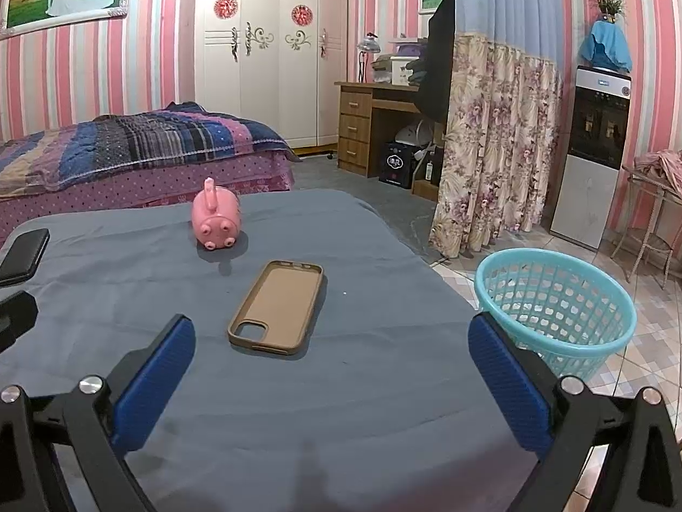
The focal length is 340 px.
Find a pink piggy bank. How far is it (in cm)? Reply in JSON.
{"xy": [215, 217], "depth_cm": 44.6}
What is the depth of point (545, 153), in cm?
145.7
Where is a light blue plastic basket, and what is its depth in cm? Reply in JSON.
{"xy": [556, 305], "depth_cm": 45.8}
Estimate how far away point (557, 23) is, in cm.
128.7
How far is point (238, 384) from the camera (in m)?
0.254
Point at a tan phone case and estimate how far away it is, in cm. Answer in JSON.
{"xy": [279, 302], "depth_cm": 36.1}
